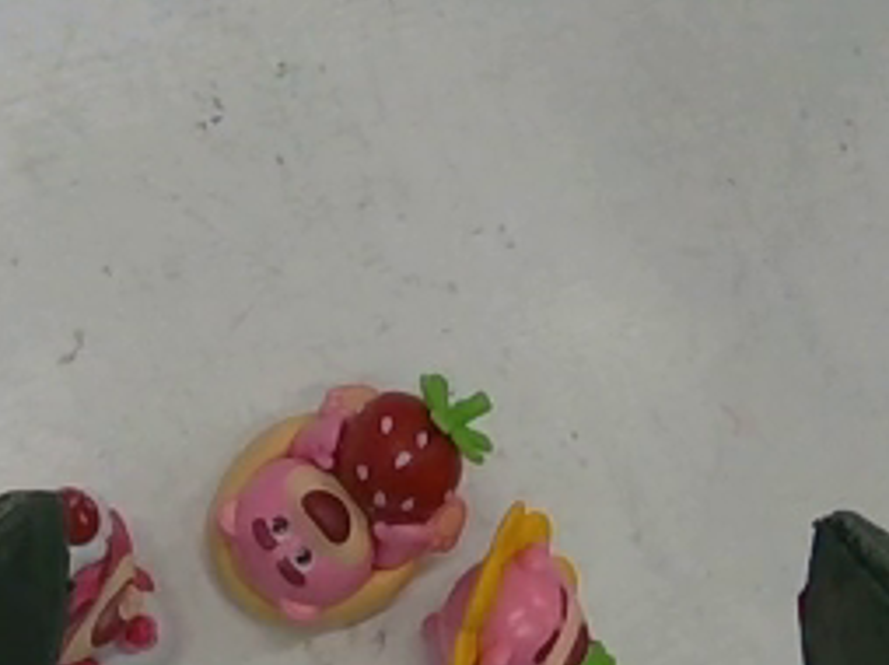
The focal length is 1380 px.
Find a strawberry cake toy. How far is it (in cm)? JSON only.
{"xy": [330, 509], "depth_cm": 32.5}
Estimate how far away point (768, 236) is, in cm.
43.9
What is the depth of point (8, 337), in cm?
34.6
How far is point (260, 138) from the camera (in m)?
0.386
